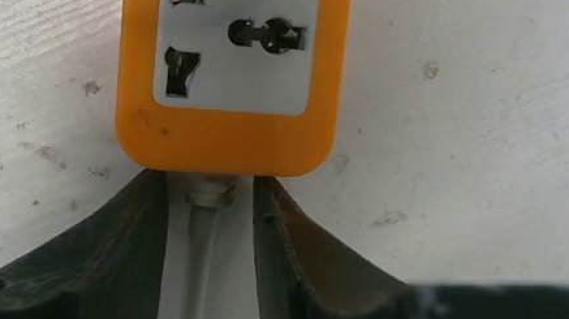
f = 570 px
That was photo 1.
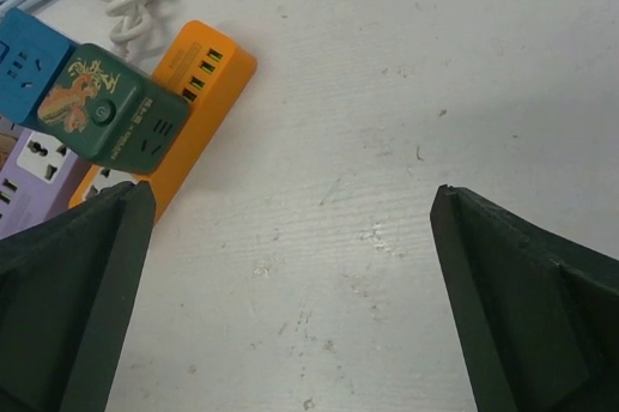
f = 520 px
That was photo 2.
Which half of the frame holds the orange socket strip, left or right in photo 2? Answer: left
